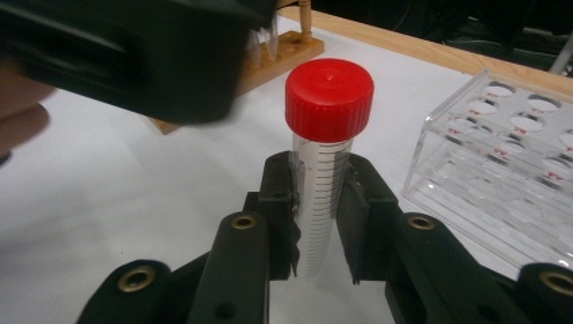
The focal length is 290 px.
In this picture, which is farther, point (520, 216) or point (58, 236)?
point (58, 236)

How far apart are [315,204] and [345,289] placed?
12.2 cm

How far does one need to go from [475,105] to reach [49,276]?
1.003 feet

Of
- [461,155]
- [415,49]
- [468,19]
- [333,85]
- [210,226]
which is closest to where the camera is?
[333,85]

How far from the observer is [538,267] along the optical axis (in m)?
0.059

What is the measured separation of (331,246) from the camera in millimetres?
199

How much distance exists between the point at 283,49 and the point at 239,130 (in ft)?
0.501

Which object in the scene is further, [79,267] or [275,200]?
[79,267]

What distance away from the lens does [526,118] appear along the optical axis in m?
0.170

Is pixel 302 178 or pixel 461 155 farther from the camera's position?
pixel 461 155

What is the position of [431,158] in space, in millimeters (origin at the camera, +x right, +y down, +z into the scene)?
(102, -2, 206)

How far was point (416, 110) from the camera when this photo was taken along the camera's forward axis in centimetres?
29.5

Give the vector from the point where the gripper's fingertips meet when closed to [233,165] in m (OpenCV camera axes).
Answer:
(-0.056, -0.003, 0.151)

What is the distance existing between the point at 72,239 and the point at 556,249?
0.328m

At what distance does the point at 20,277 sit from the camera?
0.205m

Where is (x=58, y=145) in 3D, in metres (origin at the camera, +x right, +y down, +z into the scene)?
(-0.242, -0.017, 0.310)

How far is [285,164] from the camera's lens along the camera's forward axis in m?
0.090

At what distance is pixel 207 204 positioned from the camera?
0.770 feet

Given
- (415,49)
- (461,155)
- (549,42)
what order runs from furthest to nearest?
1. (549,42)
2. (415,49)
3. (461,155)

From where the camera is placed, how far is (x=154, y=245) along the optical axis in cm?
21.3

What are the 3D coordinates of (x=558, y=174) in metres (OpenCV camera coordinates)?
(0.131, 0.006, 0.140)

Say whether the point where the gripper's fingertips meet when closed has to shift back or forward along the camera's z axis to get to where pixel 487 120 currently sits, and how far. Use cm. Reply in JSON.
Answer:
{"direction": "forward", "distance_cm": 5.8}

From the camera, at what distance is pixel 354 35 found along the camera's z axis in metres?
0.476

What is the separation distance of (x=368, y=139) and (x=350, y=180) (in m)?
0.202

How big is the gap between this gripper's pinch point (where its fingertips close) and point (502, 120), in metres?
0.133

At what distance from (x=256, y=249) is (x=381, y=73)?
335mm

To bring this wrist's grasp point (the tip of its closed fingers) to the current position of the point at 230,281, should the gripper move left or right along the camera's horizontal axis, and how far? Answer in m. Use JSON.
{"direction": "left", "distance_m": 0.019}
